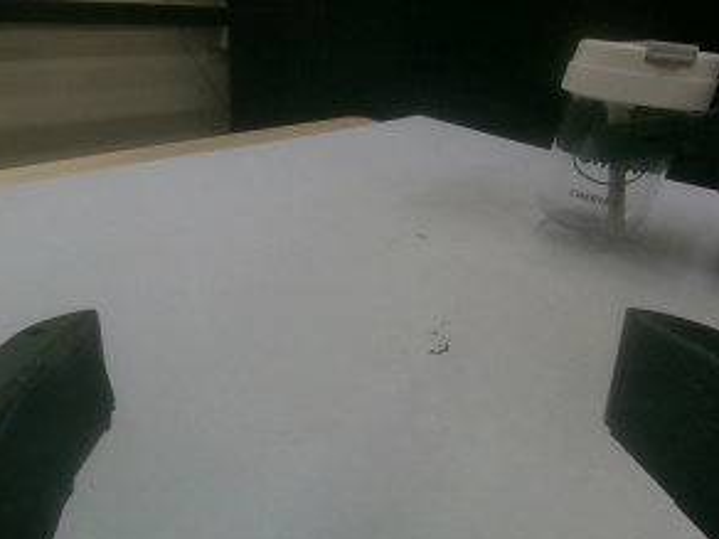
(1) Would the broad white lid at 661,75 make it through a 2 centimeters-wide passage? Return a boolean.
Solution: False
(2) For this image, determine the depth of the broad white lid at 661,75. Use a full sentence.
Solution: The broad white lid at 661,75 has a depth from the camera of 29.6 centimeters.
